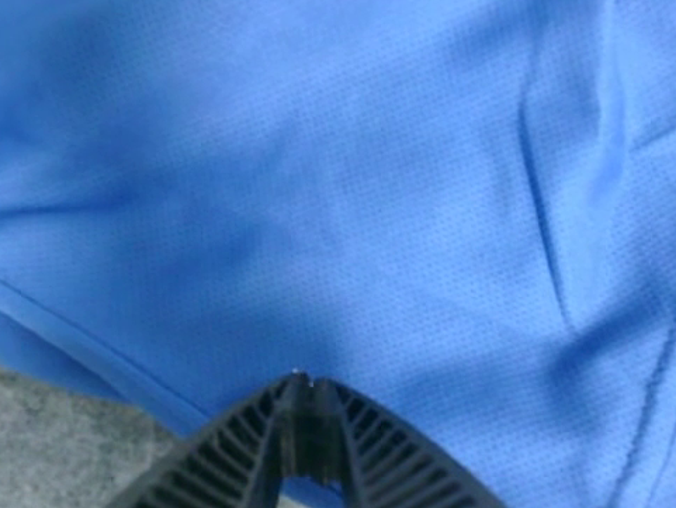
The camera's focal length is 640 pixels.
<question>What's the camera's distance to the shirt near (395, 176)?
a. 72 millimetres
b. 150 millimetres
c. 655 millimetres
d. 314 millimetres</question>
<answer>b</answer>
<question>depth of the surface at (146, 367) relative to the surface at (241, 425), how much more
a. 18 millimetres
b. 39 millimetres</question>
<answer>b</answer>
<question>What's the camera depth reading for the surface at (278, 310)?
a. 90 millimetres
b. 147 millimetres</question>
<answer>b</answer>
